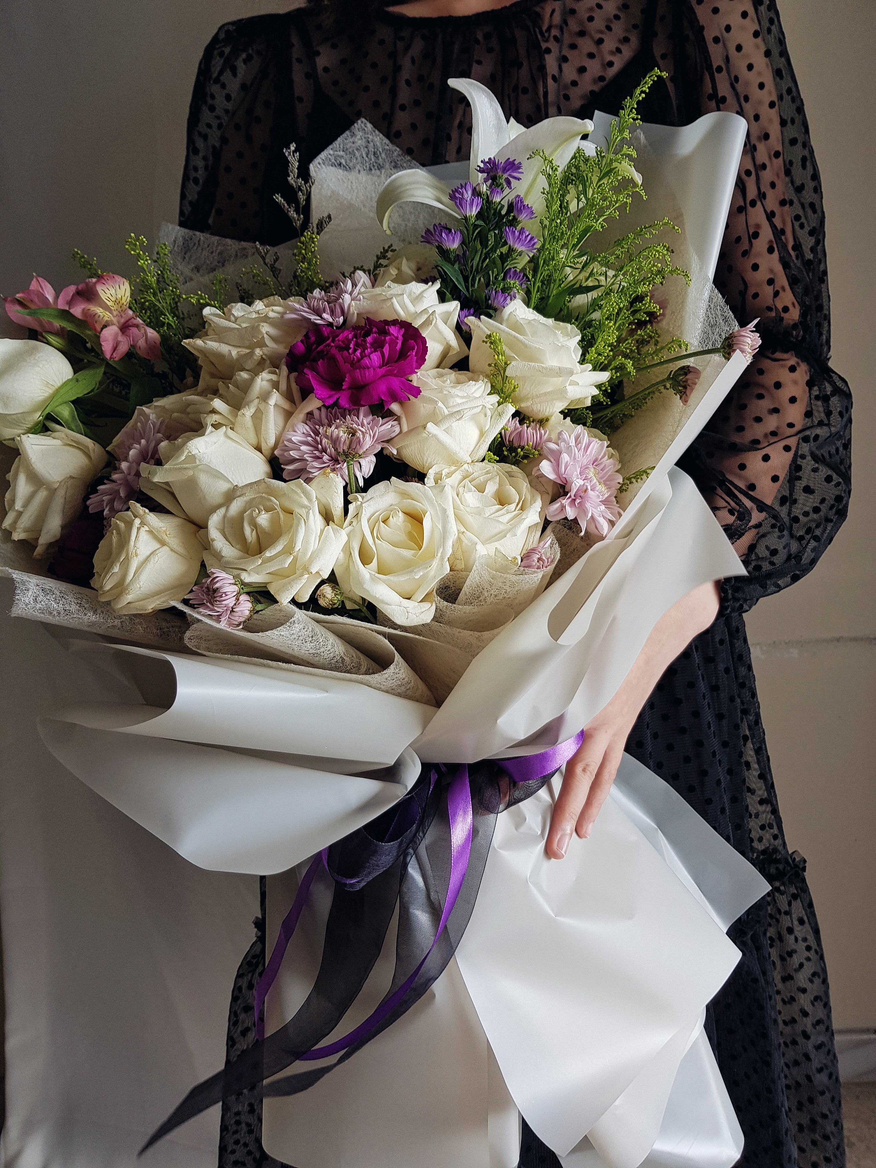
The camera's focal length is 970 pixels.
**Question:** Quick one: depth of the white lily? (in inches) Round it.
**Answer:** Approx. 21 inches.

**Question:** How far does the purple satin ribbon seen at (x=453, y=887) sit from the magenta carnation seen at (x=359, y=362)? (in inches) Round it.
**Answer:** Approx. 11 inches.

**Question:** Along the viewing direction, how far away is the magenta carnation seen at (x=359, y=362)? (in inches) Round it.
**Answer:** Approx. 17 inches.

